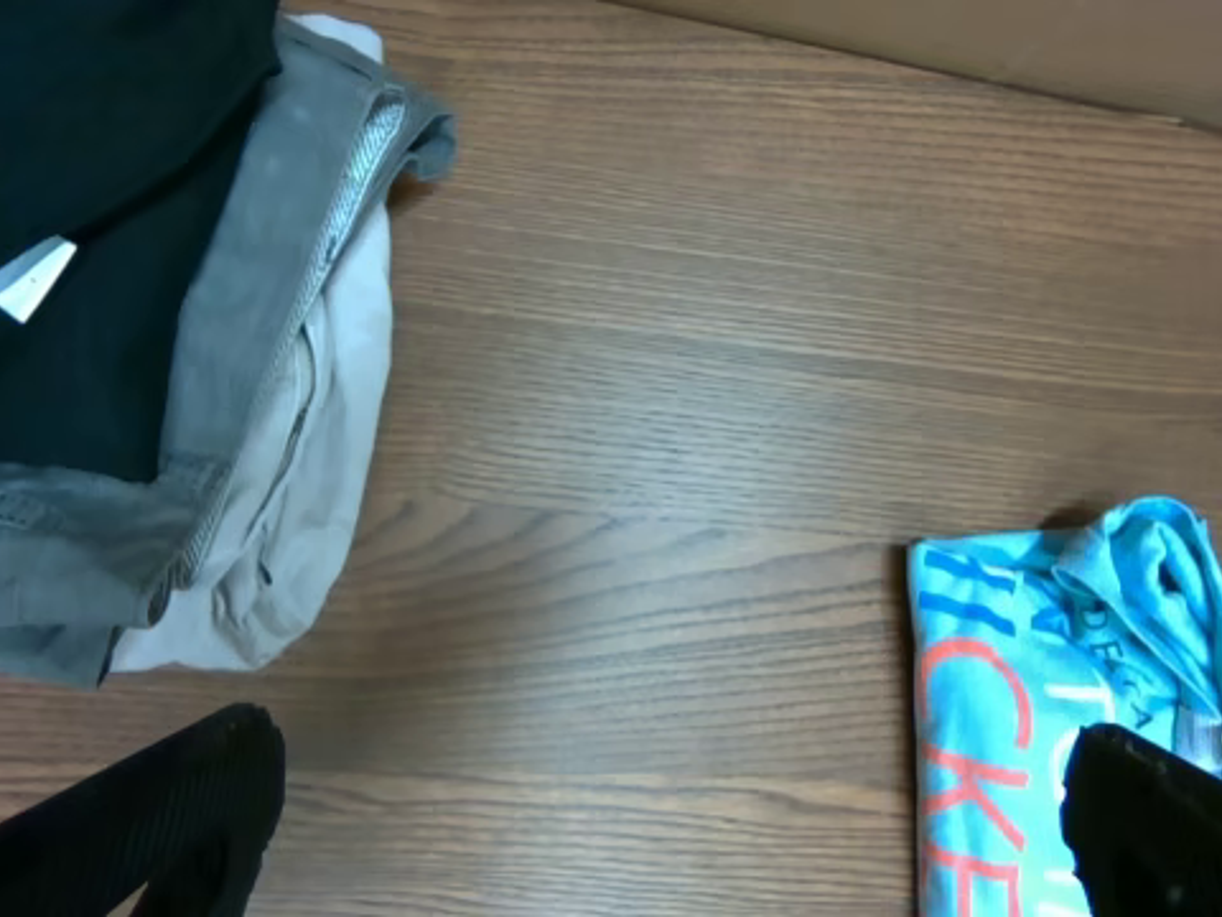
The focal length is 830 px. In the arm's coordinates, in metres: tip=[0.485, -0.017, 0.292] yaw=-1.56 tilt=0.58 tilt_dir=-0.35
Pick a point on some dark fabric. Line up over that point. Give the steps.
Dark fabric: pixel (57, 110)
Spot straight below the gripper: (531, 583)
Gap right in the image: about -0.140 m
Gap up in the image: about 0.139 m
Image right, in the arm's axes = (cos(yaw), sin(yaw)) = (cos(-1.56), sin(-1.56)) = (0.011, -1.000)
Image up, in the arm's axes = (-sin(yaw), cos(yaw)) = (1.000, 0.011)
Move = gap right * image right + gap up * image up = -0.140 * (0.011, -1.000) + 0.139 * (1.000, 0.011) = (0.137, 0.142) m
Target = tip + move = (0.485, -0.017) + (0.137, 0.142) = (0.622, 0.125) m
Length of the move = sqrt(0.137^2 + 0.142^2) = 0.197 m
Already lined up (within 0.02 m)? 0.197 >= 0.02, so no
